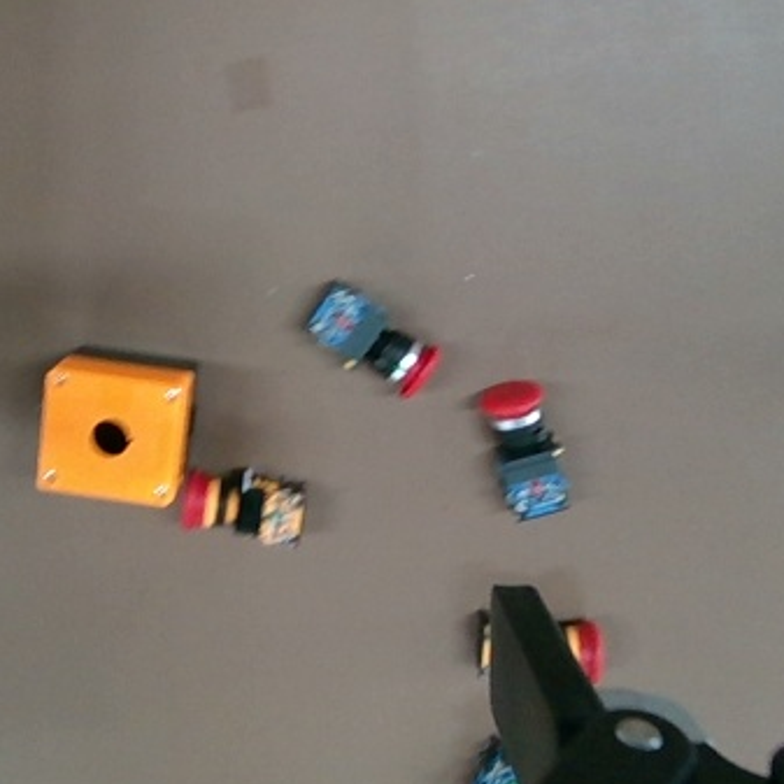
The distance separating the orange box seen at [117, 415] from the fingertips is 35.6 centimetres.
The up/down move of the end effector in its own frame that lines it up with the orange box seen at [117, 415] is 5.1 centimetres down.
